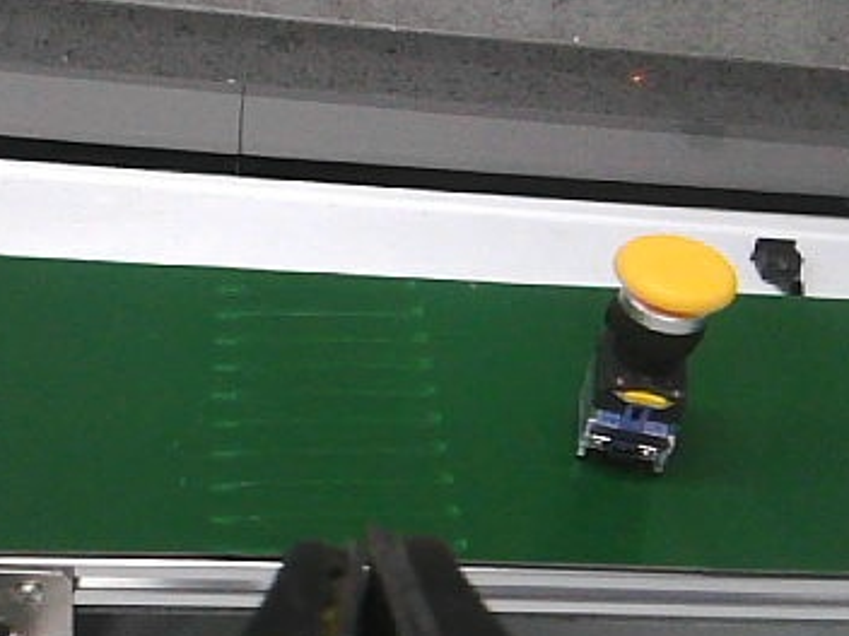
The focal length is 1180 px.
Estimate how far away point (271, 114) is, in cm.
63.2
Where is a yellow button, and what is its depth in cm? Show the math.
Pixel: (681, 278)
Opposite edges: (615, 260), (737, 290)
Span in pixels = sqrt((737 - 615)^2 + (290 - 260)^2) = 126 px
Actual span ≈ 3.8 cm
Distance = focal length * actual span / span in pixels = 1180 * 3.8 / 126 = 35.6 cm
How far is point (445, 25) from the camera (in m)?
0.60
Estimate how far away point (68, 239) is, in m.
0.59
